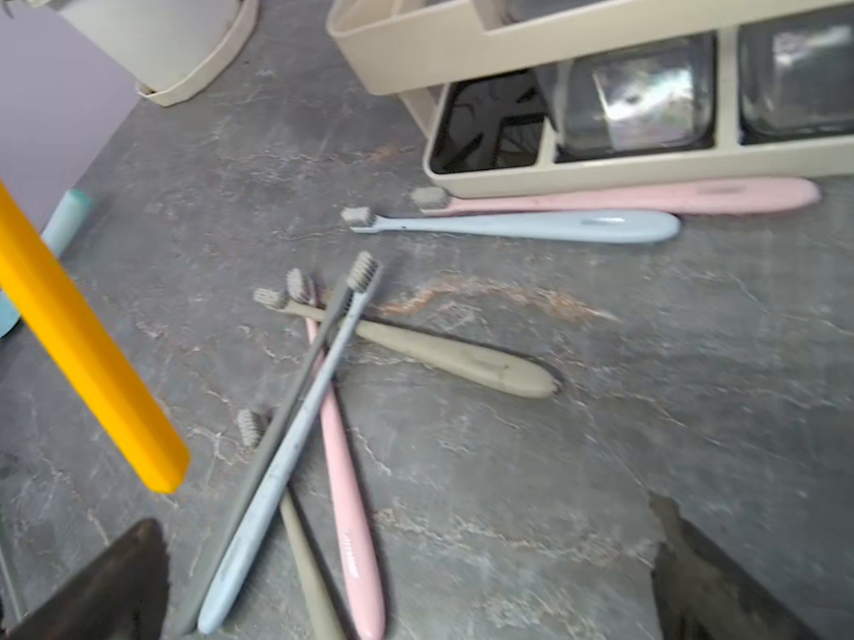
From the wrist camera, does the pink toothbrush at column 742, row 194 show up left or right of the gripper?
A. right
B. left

A. right

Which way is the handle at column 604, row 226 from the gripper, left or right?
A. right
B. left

A. right

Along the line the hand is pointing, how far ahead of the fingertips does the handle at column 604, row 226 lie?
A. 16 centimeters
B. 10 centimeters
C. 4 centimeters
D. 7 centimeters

A. 16 centimeters

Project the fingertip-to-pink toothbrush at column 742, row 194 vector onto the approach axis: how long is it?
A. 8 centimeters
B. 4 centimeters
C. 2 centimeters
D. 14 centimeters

D. 14 centimeters

